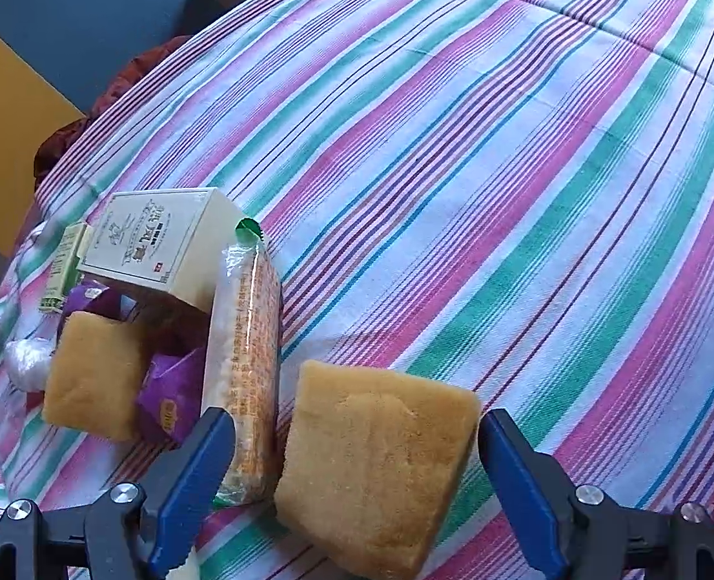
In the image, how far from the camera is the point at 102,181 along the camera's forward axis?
300 millimetres

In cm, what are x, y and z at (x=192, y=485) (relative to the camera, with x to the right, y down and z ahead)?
(-3.9, 4.6, 8.0)

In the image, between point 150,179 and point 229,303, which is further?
point 150,179

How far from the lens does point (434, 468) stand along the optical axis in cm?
10.4

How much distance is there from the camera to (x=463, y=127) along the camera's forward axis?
18.8 cm

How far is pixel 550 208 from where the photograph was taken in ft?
0.506

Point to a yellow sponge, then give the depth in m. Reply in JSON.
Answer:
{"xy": [377, 466], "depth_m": 0.108}

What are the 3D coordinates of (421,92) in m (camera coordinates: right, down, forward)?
(0.037, -0.115, 0.208)

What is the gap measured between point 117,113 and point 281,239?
0.285 metres

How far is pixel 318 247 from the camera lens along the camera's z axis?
19.1cm

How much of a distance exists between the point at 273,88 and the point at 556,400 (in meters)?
0.267

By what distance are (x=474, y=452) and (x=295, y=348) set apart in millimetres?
89

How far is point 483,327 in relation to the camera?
145 mm

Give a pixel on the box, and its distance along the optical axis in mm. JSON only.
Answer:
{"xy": [157, 248], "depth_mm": 162}

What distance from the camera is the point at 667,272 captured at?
12.4cm

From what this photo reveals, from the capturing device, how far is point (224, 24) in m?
0.343

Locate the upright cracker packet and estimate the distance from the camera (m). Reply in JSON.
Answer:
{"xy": [243, 363], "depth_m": 0.140}

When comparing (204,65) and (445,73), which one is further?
(204,65)

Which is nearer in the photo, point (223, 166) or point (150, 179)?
point (223, 166)

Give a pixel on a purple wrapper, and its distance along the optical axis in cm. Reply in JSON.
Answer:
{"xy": [170, 396], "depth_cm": 14.8}

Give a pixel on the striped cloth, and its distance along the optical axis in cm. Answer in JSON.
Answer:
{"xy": [492, 145], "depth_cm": 17.7}

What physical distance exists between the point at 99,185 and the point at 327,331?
0.921ft
